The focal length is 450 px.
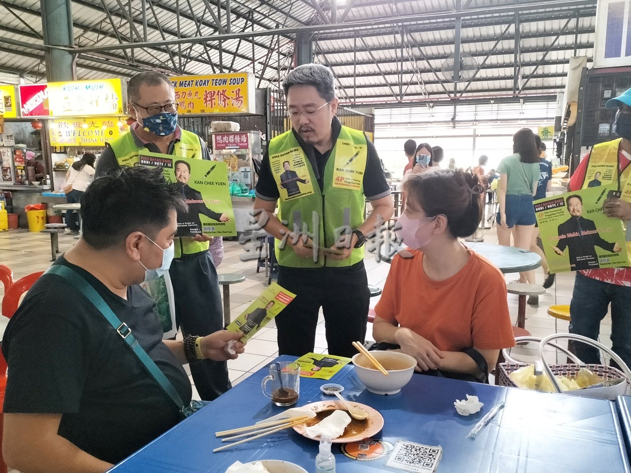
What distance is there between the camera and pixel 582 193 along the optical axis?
1.98m

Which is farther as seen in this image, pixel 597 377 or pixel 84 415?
pixel 597 377

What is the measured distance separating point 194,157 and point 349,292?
3.51ft

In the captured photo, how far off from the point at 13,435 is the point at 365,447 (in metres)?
0.75

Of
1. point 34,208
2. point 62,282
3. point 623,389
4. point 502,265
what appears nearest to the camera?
point 62,282

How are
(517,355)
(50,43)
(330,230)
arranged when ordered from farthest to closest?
(50,43) → (517,355) → (330,230)

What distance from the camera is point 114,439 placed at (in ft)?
3.80

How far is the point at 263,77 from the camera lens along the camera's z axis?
17.9 m

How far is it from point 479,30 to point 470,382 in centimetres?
1536

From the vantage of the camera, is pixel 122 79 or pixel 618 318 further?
pixel 122 79

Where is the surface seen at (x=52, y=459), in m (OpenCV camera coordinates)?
(-0.56, 0.47, 0.97)

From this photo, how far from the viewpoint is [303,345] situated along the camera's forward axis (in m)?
2.11

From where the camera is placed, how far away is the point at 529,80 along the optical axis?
49.5ft

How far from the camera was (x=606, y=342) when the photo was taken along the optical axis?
3.61 meters

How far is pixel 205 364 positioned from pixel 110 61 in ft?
45.1

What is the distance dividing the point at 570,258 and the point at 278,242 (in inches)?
52.9

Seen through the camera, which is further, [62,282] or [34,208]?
[34,208]

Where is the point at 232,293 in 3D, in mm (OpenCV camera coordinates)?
(-1003, 687, 5495)

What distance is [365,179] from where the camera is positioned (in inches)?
84.8

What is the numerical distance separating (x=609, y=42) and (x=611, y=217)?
2.40 m

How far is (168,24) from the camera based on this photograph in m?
14.0

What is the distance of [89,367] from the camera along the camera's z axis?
1087 millimetres

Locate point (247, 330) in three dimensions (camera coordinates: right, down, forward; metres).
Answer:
(-0.20, 0.28, 1.36)
